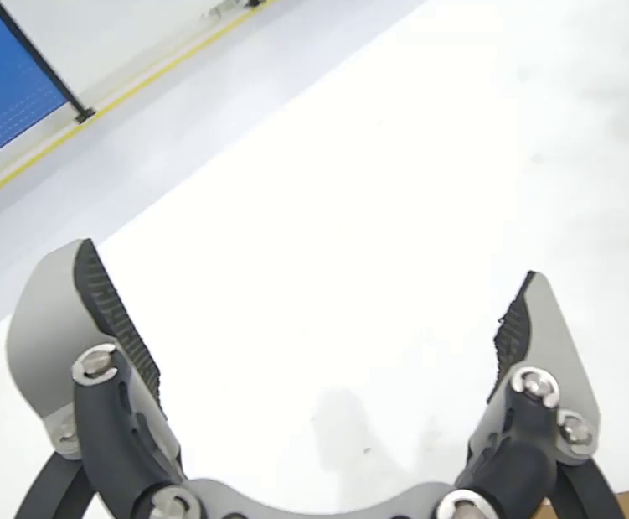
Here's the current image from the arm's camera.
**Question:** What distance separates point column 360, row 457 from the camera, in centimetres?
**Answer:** 24.4 cm, roughly.

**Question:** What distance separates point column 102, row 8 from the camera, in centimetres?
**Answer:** 223.7 cm, roughly.

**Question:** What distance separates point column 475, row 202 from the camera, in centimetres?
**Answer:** 33.5 cm, roughly.

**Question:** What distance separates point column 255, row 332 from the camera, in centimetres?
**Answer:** 32.4 cm, roughly.

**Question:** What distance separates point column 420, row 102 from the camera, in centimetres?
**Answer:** 44.1 cm, roughly.

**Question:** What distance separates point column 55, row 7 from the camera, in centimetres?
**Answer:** 210.4 cm, roughly.

